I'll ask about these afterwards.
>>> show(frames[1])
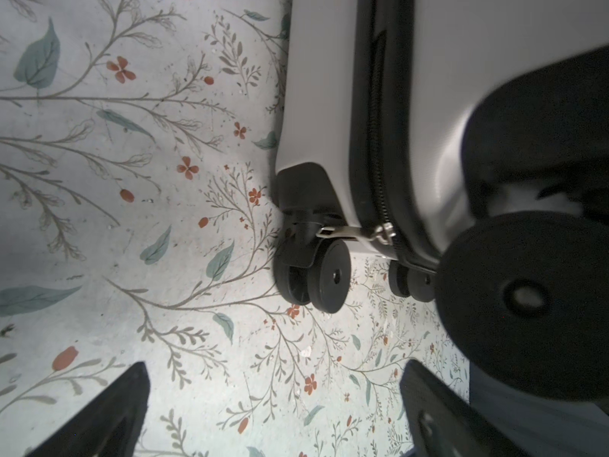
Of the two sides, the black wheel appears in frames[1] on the right.
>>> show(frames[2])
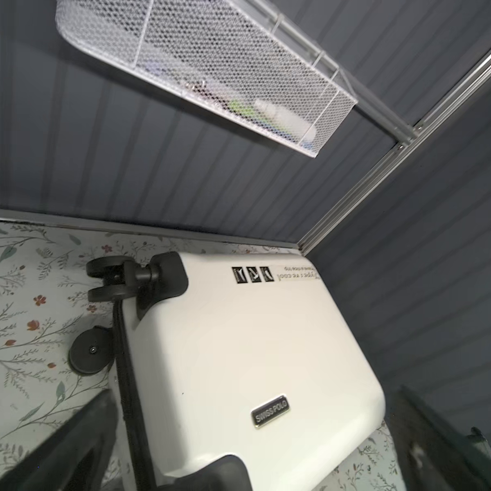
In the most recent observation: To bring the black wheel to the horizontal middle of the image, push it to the right.
